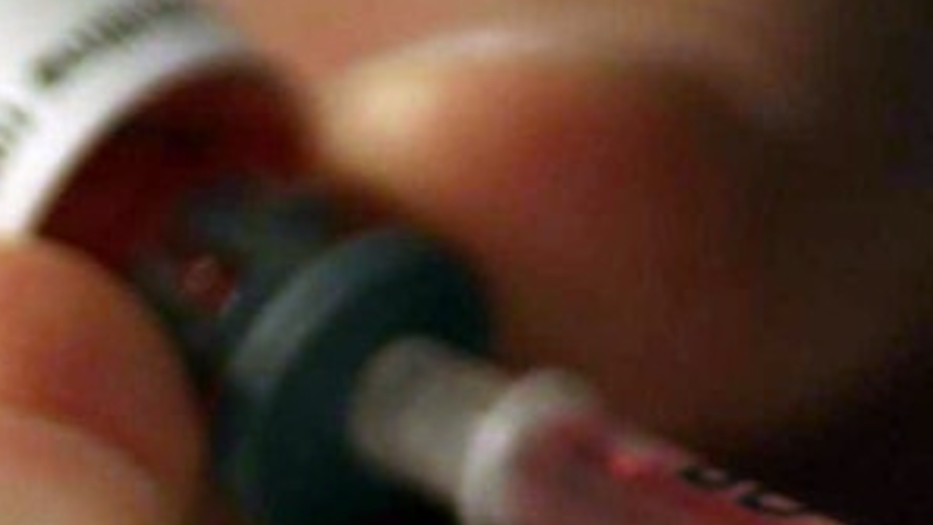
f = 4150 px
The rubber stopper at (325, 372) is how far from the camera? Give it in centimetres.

It's about 17.7 cm away.

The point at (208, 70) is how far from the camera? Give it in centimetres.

It's about 17.8 cm away.

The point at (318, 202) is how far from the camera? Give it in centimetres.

It's about 18.0 cm away.

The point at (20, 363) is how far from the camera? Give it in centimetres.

It's about 16.9 cm away.

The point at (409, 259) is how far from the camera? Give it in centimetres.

It's about 17.7 cm away.

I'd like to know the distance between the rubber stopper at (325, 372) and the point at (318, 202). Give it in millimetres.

~8 mm

